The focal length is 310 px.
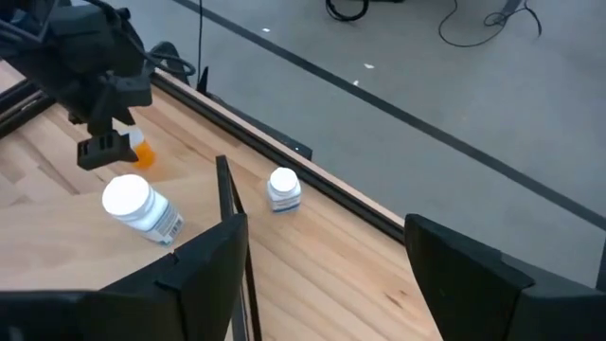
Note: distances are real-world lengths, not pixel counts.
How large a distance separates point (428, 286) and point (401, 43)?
7.201 feet

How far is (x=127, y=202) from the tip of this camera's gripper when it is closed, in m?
0.22

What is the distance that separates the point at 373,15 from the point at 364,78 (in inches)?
24.04

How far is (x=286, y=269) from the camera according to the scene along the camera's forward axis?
46.4cm

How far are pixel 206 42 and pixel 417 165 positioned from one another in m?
1.48

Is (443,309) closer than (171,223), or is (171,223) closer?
(443,309)

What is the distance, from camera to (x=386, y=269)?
47.0 cm

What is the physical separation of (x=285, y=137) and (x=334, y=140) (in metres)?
0.63

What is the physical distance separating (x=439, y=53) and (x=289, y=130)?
45.58 inches

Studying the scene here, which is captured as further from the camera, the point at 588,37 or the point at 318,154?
the point at 588,37

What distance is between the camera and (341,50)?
6.374 ft

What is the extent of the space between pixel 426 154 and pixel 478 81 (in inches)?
27.46

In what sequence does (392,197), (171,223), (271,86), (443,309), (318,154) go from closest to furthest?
1. (443,309)
2. (171,223)
3. (392,197)
4. (318,154)
5. (271,86)

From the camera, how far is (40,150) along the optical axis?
21.46 inches

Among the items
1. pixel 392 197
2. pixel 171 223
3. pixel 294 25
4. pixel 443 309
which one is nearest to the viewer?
pixel 443 309

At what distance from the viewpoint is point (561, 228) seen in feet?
4.64

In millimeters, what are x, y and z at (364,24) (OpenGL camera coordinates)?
(429, 1001, -2072)

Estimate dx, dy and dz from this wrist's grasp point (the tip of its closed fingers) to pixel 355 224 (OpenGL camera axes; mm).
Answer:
(79, -69, -394)

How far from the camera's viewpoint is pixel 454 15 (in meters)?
2.16

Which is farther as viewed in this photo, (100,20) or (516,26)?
(516,26)

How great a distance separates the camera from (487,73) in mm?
1906

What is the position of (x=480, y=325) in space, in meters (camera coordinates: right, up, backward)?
(0.040, -0.035, -0.068)

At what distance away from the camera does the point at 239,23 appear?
203.8cm

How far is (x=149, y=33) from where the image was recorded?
1.94 metres

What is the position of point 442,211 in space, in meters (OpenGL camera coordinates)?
(0.663, -0.187, -1.429)

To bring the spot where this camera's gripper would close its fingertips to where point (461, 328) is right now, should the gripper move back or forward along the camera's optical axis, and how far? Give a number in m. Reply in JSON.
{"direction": "back", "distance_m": 0.034}

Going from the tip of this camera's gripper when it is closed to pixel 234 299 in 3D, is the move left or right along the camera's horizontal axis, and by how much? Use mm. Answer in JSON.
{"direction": "left", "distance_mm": 30}
